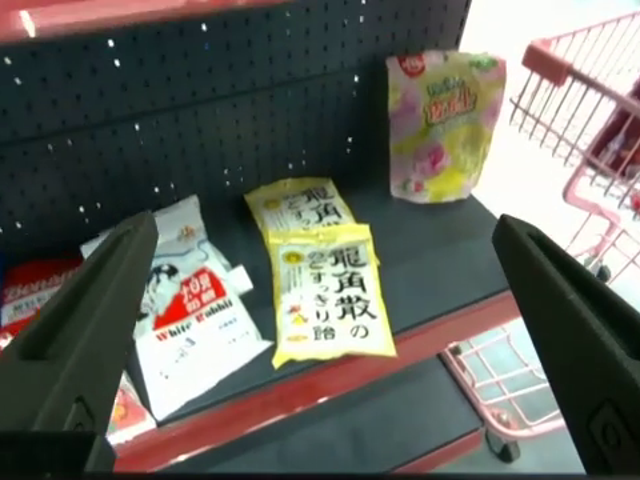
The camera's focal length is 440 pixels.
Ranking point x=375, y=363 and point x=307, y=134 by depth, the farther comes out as point x=307, y=134.
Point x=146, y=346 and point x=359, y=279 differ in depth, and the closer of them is point x=146, y=346.
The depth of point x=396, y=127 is 23.5 inches.
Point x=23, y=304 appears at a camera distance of 18.7 inches.
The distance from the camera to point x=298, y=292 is 19.4 inches.
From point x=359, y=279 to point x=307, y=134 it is 8.9 inches.
